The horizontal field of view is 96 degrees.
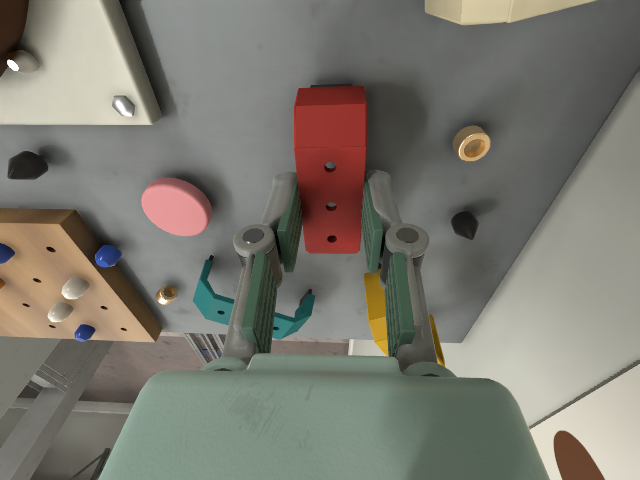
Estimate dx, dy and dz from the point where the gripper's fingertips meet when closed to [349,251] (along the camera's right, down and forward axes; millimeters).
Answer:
(11, 21, 26)

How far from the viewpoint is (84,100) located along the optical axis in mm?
137

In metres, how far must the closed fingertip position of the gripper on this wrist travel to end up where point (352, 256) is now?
0.087

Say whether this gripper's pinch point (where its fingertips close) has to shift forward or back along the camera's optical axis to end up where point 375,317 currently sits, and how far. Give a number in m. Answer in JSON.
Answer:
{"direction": "forward", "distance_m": 0.051}

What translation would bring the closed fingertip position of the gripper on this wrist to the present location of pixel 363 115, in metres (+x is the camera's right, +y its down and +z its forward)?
(0.012, -0.036, -0.019)

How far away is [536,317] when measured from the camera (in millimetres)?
193

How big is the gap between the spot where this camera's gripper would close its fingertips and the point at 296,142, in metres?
0.034

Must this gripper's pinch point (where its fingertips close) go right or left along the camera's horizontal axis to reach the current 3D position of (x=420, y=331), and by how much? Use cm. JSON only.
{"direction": "right", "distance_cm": 2.2}

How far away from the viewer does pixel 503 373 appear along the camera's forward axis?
0.749 feet

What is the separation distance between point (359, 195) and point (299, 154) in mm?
33

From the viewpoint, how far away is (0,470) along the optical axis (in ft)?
4.632

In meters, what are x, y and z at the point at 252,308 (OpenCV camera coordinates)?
(-0.019, 0.020, 0.083)

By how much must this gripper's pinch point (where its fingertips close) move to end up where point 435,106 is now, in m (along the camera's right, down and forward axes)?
(0.051, -0.051, 0.006)

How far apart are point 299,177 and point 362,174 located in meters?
0.028

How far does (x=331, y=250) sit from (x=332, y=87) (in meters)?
0.079

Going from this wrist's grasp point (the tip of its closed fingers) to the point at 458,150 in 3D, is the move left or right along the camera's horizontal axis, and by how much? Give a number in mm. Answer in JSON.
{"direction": "right", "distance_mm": 62}

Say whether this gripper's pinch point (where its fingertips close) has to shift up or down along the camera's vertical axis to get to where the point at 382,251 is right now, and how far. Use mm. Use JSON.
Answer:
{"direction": "down", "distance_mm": 19}

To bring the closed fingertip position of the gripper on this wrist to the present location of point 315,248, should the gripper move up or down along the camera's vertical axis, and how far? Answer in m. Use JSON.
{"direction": "down", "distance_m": 0.019}

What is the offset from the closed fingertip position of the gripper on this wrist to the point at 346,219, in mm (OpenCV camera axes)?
(8, 4, 7)

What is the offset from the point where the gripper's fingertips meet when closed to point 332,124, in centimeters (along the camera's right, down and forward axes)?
(0.0, -3.3, -1.8)
